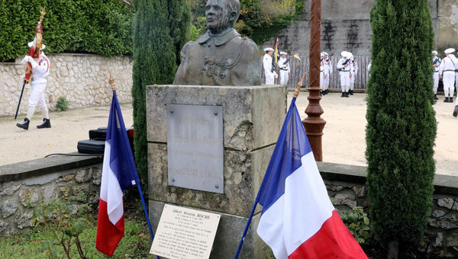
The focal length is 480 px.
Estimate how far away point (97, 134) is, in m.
6.363
